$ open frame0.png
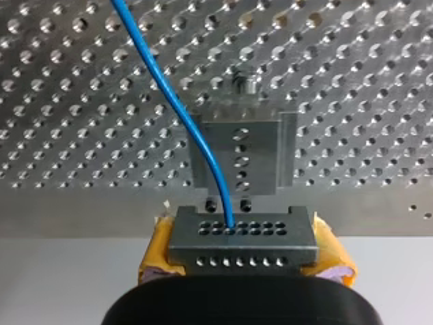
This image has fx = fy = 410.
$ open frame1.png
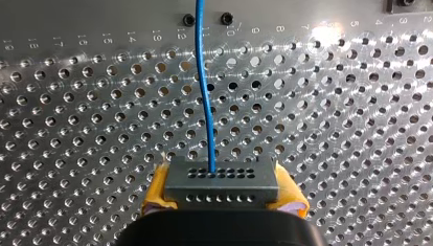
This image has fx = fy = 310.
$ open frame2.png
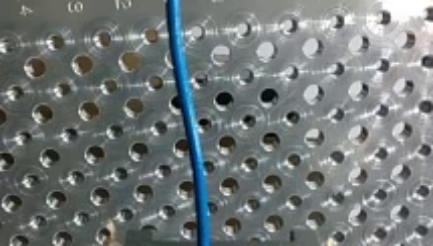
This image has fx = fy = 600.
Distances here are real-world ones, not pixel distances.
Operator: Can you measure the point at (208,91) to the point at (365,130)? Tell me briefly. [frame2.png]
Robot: Best guess: 0.074 meters.
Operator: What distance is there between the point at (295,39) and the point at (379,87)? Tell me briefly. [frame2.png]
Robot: They're about 0.044 meters apart.
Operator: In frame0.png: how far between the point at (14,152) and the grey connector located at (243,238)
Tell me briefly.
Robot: 0.272 meters
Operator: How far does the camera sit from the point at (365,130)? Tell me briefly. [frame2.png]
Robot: Roughly 0.277 meters.
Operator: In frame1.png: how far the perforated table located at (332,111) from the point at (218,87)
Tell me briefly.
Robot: Close to 0.103 meters.
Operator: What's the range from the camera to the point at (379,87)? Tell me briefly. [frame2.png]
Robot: 0.273 meters or so.
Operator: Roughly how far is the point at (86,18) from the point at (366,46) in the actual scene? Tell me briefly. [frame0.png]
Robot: roughly 0.172 meters
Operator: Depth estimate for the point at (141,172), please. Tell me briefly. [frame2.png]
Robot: Its depth is about 0.276 meters.
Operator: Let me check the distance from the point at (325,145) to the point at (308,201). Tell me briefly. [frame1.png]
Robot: About 0.059 meters, straight-line.
